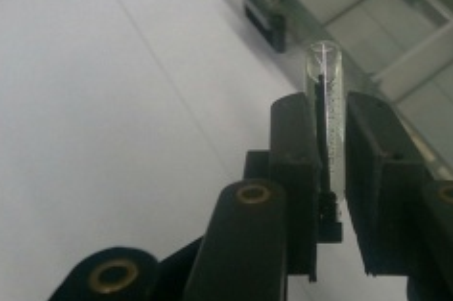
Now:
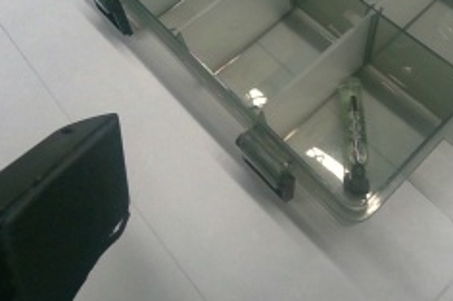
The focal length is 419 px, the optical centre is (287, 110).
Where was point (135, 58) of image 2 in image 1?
[285, 80]
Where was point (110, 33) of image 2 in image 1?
[256, 46]
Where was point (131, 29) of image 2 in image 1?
[285, 47]
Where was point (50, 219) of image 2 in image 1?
on the gripper
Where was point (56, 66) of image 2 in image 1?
[194, 78]
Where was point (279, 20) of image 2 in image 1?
out of view
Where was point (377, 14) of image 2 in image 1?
out of view
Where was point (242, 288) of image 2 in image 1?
out of view
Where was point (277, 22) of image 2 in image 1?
out of view
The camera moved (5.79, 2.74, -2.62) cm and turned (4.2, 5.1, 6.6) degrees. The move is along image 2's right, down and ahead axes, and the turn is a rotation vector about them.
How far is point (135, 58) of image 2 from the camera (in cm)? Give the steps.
In image 1: (285, 80)
Lens distortion: small
Corrected for the turn = (285, 80) rotated by (-4.2, -5.1, -6.6) degrees = (246, 113)
Shift in x = 246 - 135 = 111 px
Pixels from centre = 246 - 287 = -41 px
Depth = (focal length * move right - pixels from centre * move ahead) / shift = (419 * 5.79 - (-41) * (-2.62)) / 111 = (2426.01 - 107.42) / 111 = 2318.59 / 111 = 20.9 cm
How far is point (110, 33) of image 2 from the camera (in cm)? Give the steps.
In image 1: (256, 46)
Lens distortion: small
Corrected for the turn = (256, 46) rotated by (-4.2, -5.1, -6.6) degrees = (213, 83)
Shift in x = 213 - 110 = 103 px
Pixels from centre = 213 - 287 = -74 px
Depth = (focal length * move right - pixels from centre * move ahead) / shift = (419 * 5.79 - (-74) * (-2.62)) / 103 = (2426.01 - 193.88) / 103 = 2232.13 / 103 = 21.7 cm
